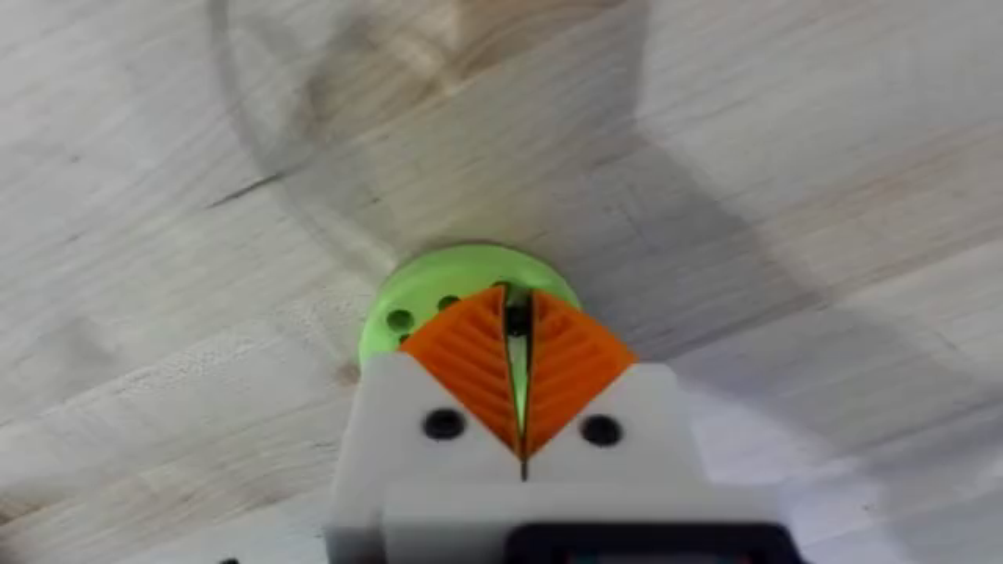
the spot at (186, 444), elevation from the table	0.000 meters
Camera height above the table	0.196 meters
